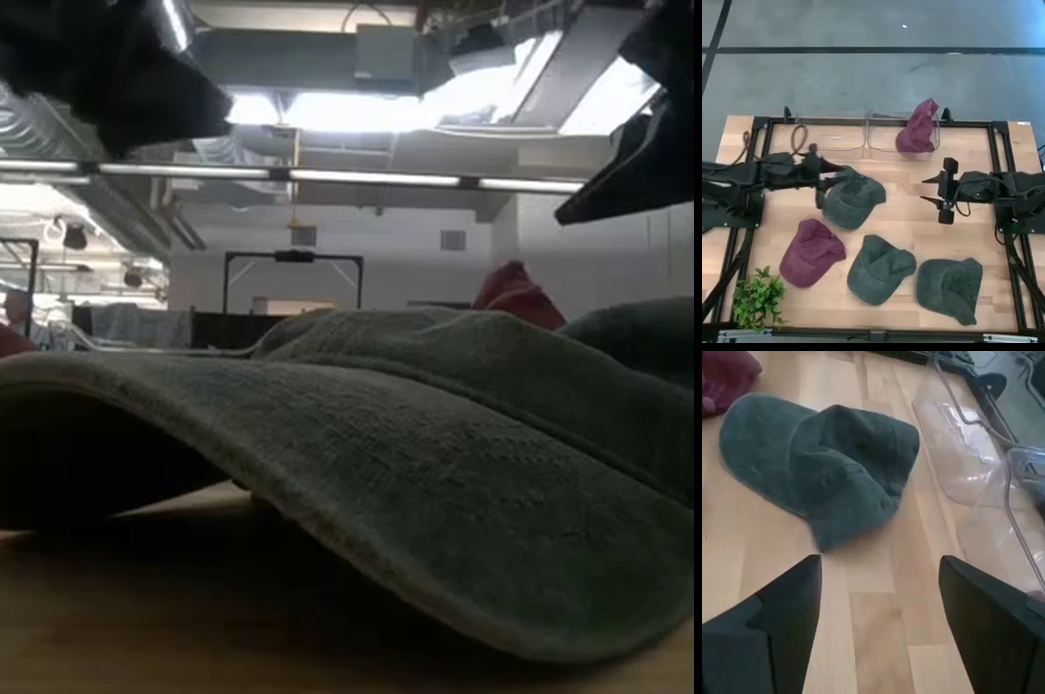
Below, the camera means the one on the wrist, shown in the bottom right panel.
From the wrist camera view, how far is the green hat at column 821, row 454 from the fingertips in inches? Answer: About 8.7in.
